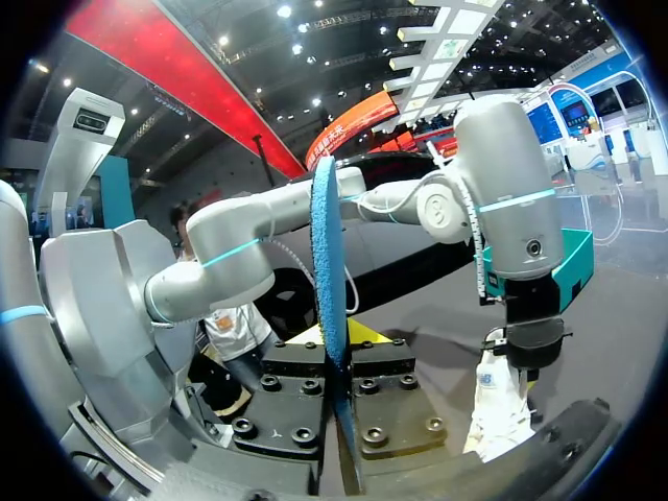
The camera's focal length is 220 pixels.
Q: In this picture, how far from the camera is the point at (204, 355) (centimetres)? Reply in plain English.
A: Looking through the camera, the point at (204, 355) is about 148.3cm away.
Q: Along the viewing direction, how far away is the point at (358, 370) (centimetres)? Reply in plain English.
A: The point at (358, 370) sits 7.4cm from the camera.
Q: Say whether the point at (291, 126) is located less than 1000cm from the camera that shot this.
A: Yes
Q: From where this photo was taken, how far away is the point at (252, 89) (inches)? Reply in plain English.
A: The point at (252, 89) appears at a camera distance of 169.4in.
